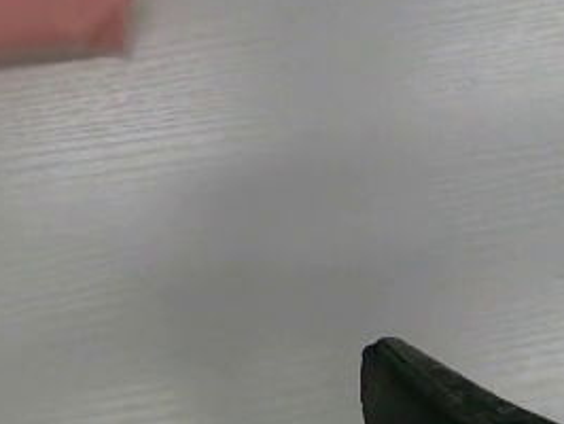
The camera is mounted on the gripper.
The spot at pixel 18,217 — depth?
About 30.5 centimetres from the camera.
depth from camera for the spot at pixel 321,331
It's about 31.8 centimetres away.
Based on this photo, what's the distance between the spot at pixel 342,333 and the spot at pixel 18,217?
13.1 centimetres
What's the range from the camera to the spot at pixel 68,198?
The camera is 30.7 centimetres from the spot at pixel 68,198.
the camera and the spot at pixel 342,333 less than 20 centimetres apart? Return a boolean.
False
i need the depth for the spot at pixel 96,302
It's about 31.0 centimetres away.
